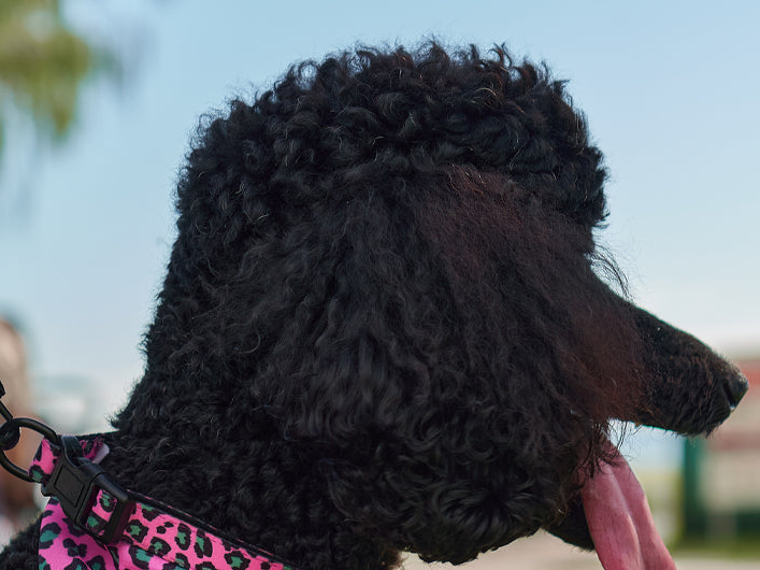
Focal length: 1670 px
Prompt: Please tell me the depth of the black plastic buckle at (x=84, y=490) as seen from the camera.
Response: about 67.4 centimetres

Prompt: Please tell me the depth of the spot at (x=397, y=423) as seen from the camera.
Response: about 64.9 centimetres

Prompt: Please tell me the depth of the spot at (x=465, y=492) as seen from the camera.
Response: about 66.6 centimetres

Prompt: Please tell me the depth of the spot at (x=483, y=172) as seen from the camera.
Response: about 69.4 centimetres

Prompt: Please tell me the depth of the spot at (x=269, y=422) as seen from the camera.
Response: about 67.7 centimetres

Prompt: If you measured straight from the spot at (x=483, y=172) to the black plastic buckle at (x=84, y=490) with a ruler, what would you get?
Response: about 21.1 centimetres

